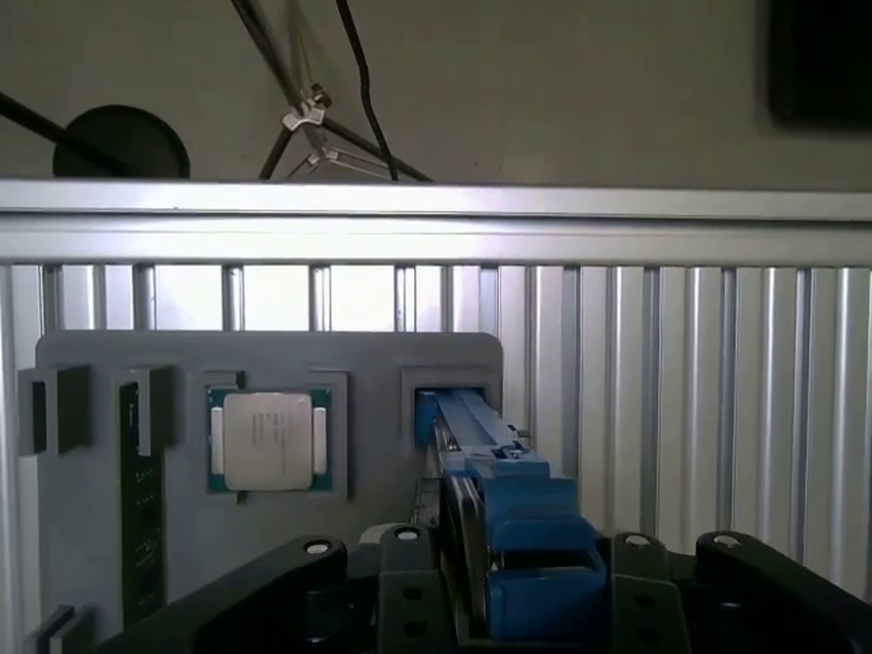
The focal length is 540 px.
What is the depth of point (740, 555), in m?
0.10
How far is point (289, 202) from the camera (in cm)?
24.9
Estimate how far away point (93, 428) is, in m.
0.23
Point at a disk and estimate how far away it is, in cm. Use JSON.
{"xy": [508, 504], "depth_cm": 11.2}
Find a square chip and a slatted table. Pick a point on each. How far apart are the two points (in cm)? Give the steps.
Square chip: at (267, 438), depth: about 22.8 cm
Slatted table: at (681, 354), depth: about 26.9 cm
Offset across the image: about 19.7 cm
Depth offset = 26.9 - 22.8 = 4.1 cm
Distance = sqrt(offset across the image^2 + depth offset^2) = sqrt(19.7^2 + 4.1^2) = 20.1 cm
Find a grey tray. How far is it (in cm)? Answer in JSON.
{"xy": [369, 363], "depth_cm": 24.3}
